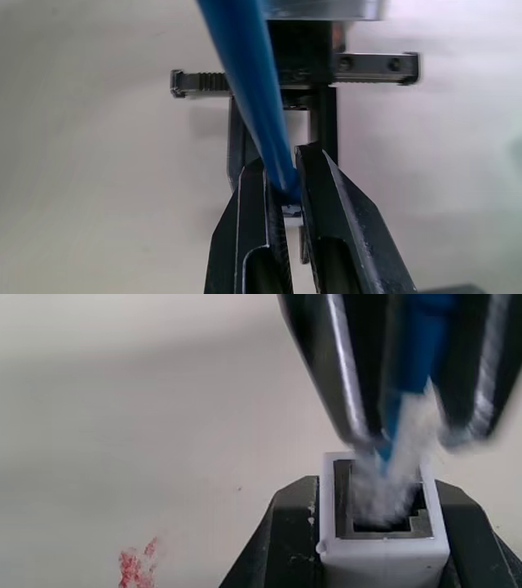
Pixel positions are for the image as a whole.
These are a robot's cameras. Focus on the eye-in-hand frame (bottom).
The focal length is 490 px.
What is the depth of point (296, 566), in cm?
6.5
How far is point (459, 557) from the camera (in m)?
0.067
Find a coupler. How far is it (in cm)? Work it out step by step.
Pixel: (378, 585)
Edges: (321, 559), (444, 565)
Size in the image = sqrt((444 - 321)**2 + (565 - 559)**2) = 123 px
Physical size ~ 1.8 cm
Distance from the camera = focal length * physical size / size in the image = 490 * 1.8 / 123 = 7.2 cm
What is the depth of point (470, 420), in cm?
5.8
